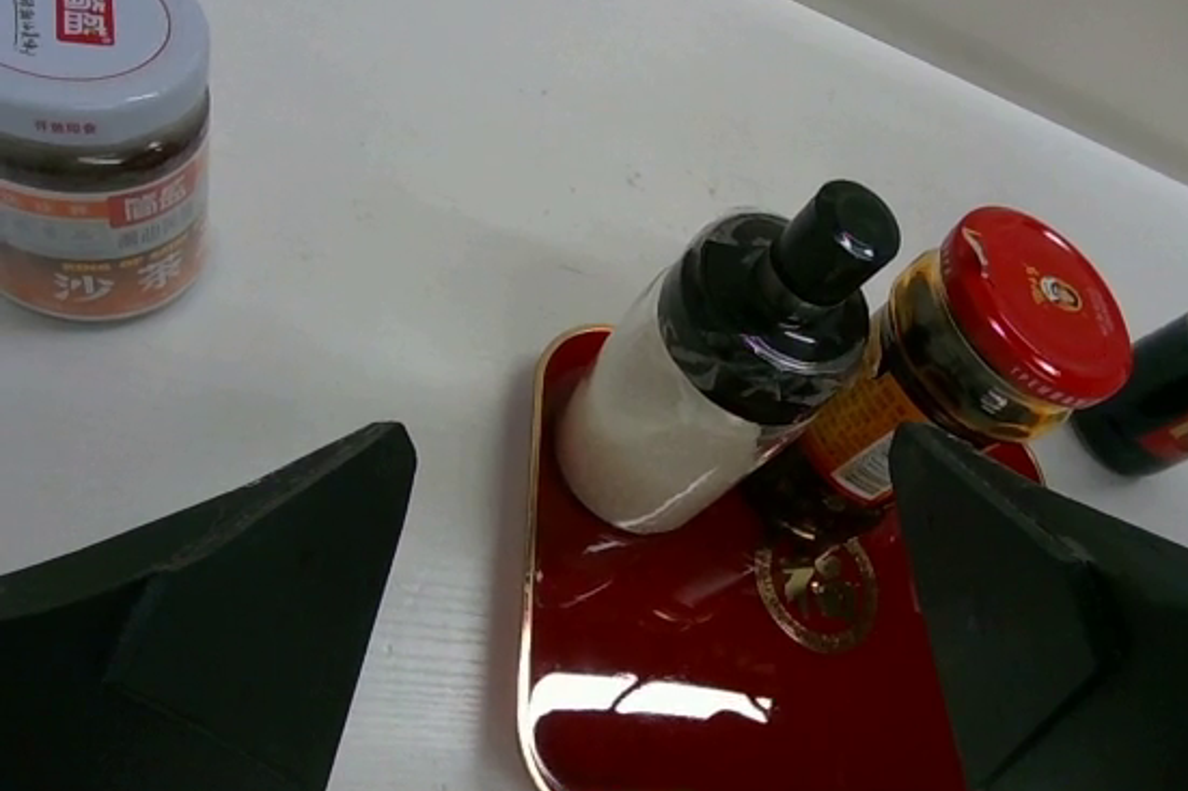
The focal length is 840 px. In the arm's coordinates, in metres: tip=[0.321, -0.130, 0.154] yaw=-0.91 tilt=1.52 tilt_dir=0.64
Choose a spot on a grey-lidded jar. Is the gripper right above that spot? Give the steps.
Grey-lidded jar: pixel (98, 123)
Spot straight below the gripper: (444, 654)
Offset right in the image ≈ -0.117 m
Offset up in the image ≈ 0.081 m
Image right, in the arm's axes = (cos(yaw), sin(yaw)) = (cos(-0.91), sin(-0.91)) = (0.614, -0.790)
Image up, in the arm's axes = (-sin(yaw), cos(yaw)) = (0.790, 0.614)
Move = offset right × image right + offset up × image up = -0.117 × (0.614, -0.790) + 0.081 × (0.790, 0.614) = (-0.008, 0.142) m
Target = tip + move = (0.321, -0.130) + (-0.008, 0.142) = (0.313, 0.012) m
Length of the move = √((-0.008)² + 0.142²) = 0.142 m
Lined up (within 0.02 m)? 0.142 ≥ 0.02, so no
